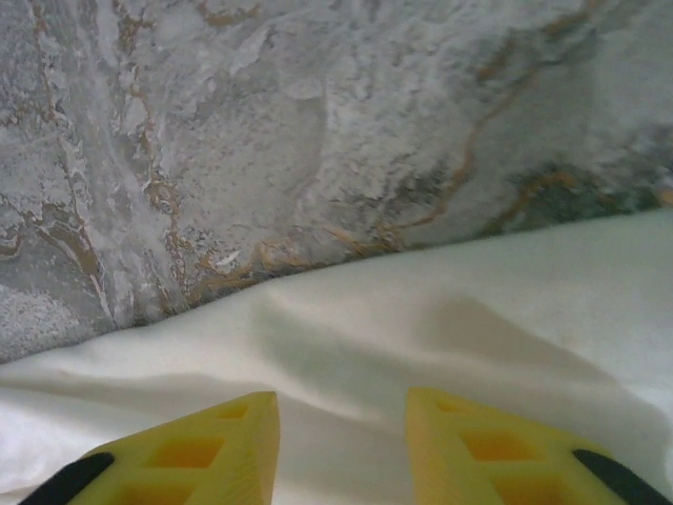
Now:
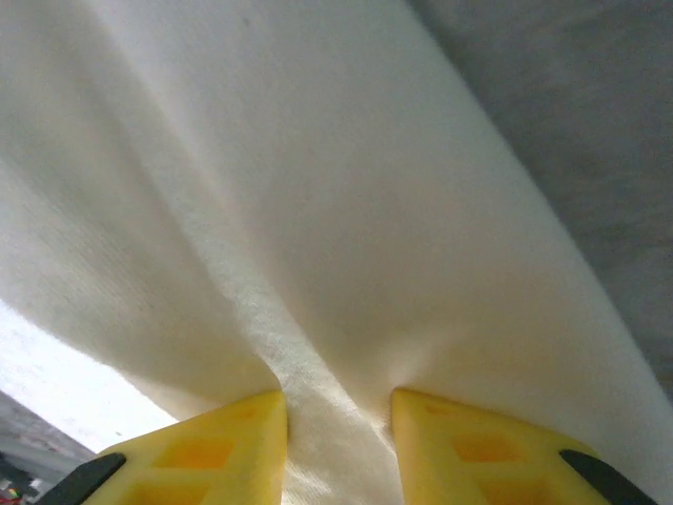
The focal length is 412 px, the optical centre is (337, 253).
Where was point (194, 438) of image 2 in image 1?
on the gripper
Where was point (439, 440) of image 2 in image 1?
on the gripper
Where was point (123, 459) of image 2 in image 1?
on the gripper
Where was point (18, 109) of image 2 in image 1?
out of view
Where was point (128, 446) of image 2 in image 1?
on the gripper
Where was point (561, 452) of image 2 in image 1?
on the gripper
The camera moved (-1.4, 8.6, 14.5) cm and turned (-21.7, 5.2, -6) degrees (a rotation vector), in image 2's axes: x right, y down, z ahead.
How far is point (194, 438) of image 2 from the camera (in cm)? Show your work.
Match in image 1: it moves with the camera, so can't triangulate
Estimated depth ~ 7.1 cm
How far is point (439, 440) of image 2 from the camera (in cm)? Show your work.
Match in image 1: it moves with the camera, so can't triangulate
Estimated depth ~ 6.7 cm
